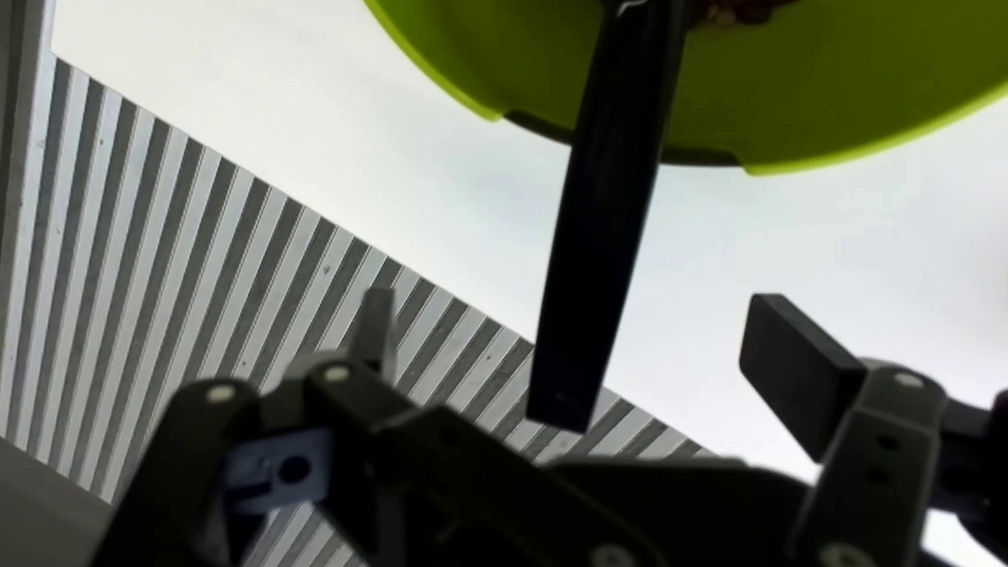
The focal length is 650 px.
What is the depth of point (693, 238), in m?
0.26
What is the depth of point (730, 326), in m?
0.28
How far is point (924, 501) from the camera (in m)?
0.08
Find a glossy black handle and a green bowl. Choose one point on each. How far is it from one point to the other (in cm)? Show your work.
Glossy black handle: pixel (631, 81), depth ~ 14.1 cm
Green bowl: pixel (875, 60), depth ~ 16.5 cm
Difference across the image ~ 6.9 cm
Depth difference = 16.5 - 14.1 = 2.4 cm
Total distance = sqrt(difference across the image**2 + depth difference**2) = sqrt(6.9**2 + 2.4**2) = 7.3 cm
